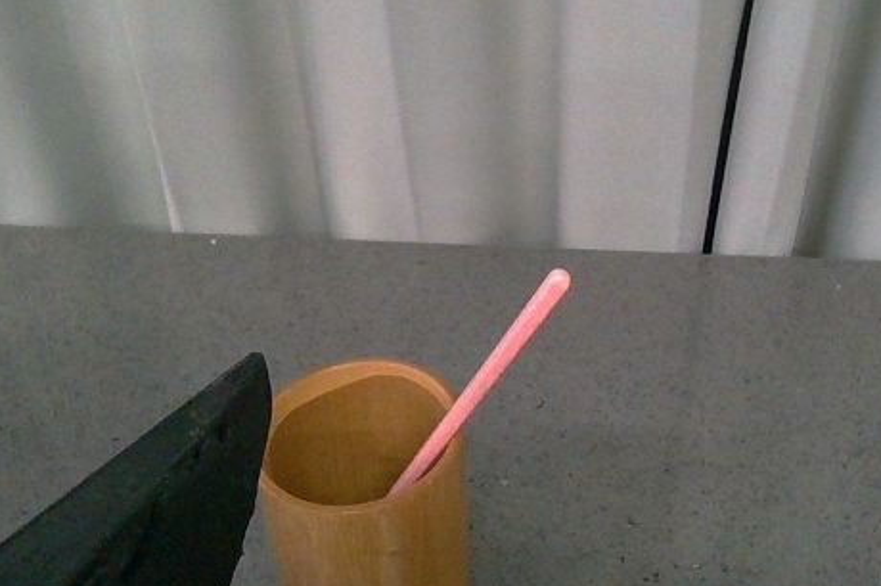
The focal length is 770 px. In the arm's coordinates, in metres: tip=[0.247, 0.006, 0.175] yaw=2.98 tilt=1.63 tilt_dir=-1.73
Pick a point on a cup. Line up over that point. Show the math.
Cup: pixel (372, 563)
Where the gripper would land: below the picture
Gap right in the picture ≈ -0.061 m
Gap up in the picture ≈ 0.105 m
Picture right, in the arm's axes = (cos(yaw), sin(yaw)) = (cos(2.98), sin(2.98)) = (-0.987, 0.161)
Picture up, in the arm's axes = (-sin(yaw), cos(yaw)) = (-0.161, -0.987)
Move = gap right × picture right + gap up × picture up = -0.061 × (-0.987, 0.161) + 0.105 × (-0.161, -0.987) = (0.043, -0.113) m
New position = tip + move = (0.247, 0.006) + (0.043, -0.113) = (0.290, -0.107) m
Distance to move = √(0.043² + (-0.113)²) = 0.121 m
Lined up already (within 0.02 m)? 0.121 ≥ 0.02, so no
